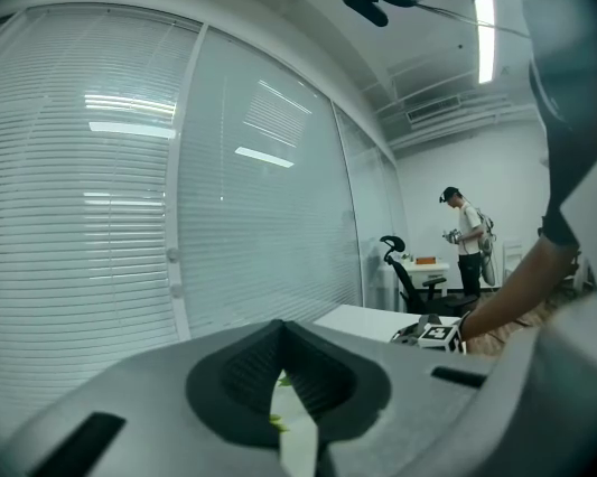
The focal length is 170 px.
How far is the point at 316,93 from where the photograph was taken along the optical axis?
106.8 centimetres

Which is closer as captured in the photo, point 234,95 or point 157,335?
point 157,335

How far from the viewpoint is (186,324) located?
1.284ft

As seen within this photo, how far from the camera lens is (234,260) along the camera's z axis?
532mm

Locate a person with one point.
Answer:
[470,244]

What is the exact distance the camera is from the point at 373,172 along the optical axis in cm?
166.5

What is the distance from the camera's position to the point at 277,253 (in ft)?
2.178

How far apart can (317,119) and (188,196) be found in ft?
3.293

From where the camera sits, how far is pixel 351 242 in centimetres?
111.0

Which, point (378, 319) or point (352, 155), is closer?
point (378, 319)

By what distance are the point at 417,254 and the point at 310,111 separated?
2.876 meters

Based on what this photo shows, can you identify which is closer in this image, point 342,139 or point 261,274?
point 261,274

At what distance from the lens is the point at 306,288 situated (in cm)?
76.3

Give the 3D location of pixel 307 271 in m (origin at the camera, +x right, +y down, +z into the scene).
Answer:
(0.043, 0.155, 0.780)

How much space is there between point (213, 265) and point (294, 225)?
38.6 cm

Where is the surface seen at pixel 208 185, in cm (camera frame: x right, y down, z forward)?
(-28.8, -17.3, 48.8)

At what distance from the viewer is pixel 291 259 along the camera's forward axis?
715 millimetres

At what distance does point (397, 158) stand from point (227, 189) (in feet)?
11.365
